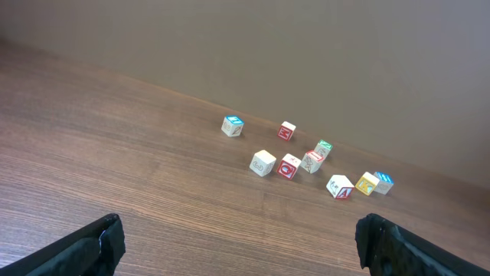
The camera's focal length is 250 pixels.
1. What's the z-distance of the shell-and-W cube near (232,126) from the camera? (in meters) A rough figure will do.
Its depth is about 0.50 meters.
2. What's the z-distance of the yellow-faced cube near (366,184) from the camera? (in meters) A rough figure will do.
Its depth is about 0.48 meters.
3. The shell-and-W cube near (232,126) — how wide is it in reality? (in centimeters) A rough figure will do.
4 centimeters
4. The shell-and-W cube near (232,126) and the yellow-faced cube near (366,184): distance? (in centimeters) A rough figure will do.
Around 28 centimeters, point to point.
